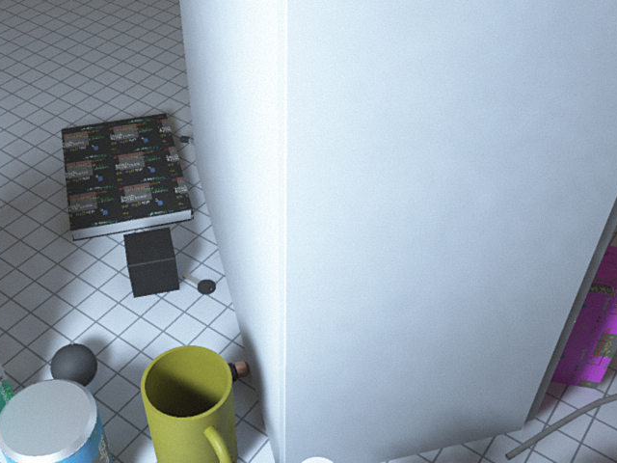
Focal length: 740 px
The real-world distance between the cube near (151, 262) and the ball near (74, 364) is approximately 13.3 centimeters.
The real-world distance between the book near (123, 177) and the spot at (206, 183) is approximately 12.8 centimeters.
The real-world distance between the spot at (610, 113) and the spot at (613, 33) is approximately 5.5 centimeters.
